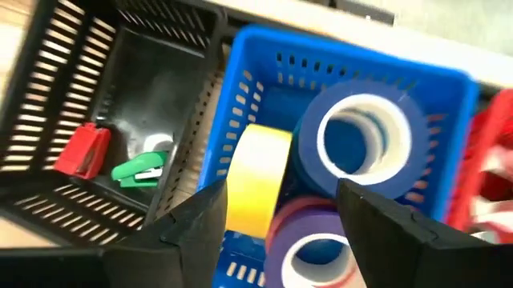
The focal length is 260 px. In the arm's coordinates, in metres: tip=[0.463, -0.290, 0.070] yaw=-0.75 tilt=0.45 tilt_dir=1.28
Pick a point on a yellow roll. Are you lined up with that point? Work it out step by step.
Yellow roll: pixel (256, 180)
Spot straight below the gripper: (288, 186)
Gap right in the picture ≈ -0.015 m
Gap up in the picture ≈ 0.003 m
Picture right, in the arm's axes = (cos(yaw), sin(yaw)) = (cos(-0.75), sin(-0.75)) = (0.732, -0.682)
Picture up, in the arm's axes = (-sin(yaw), cos(yaw)) = (0.682, 0.732)
Move = gap right × picture right + gap up × picture up = -0.015 × (0.732, -0.682) + 0.003 × (0.682, 0.732) = (-0.009, 0.012) m
Target = tip + move = (0.463, -0.290) + (-0.009, 0.012) = (0.454, -0.278) m
Distance to move = √((-0.009)² + 0.012²) = 0.015 m
Lined up (within 0.02 m)? 0.015 < 0.02, so yes
